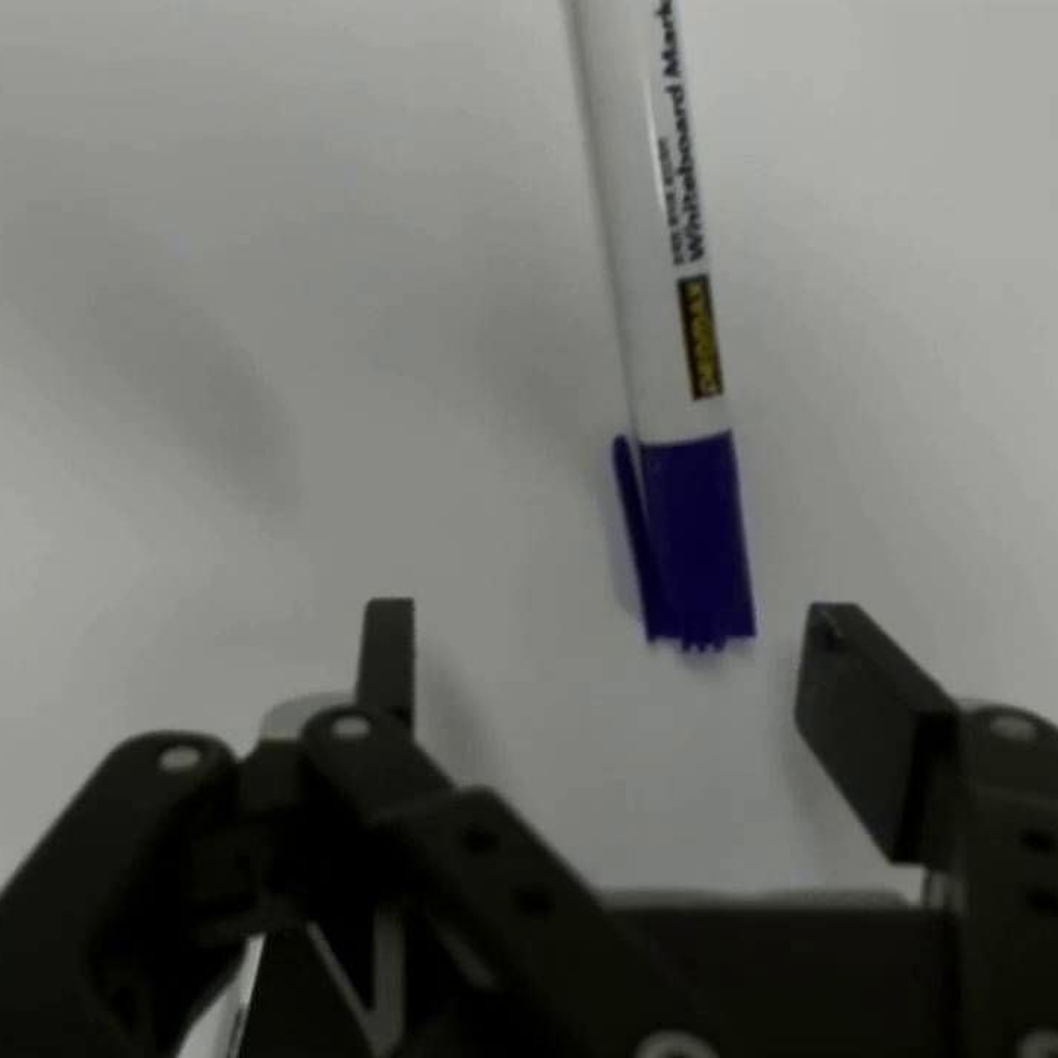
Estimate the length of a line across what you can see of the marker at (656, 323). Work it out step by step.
Physical size ≈ 1.6 cm
Edge pixels: (618, 329), (715, 316)
Size in pixels = √((715 - 618)² + (329 - 316)²) = 98 px
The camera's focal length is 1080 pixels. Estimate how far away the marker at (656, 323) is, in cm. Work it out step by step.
Depth = focal length · physical size / size in pixels = 1080 · 1.6 / 98 = 17.6 cm
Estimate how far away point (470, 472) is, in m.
0.197
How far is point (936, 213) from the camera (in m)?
0.181
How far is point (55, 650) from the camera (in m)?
0.210
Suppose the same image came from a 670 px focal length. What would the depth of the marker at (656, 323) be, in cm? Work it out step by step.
Depth = focal length · physical size / size in pixels = 670 · 1.6 / 98 = 10.9 cm
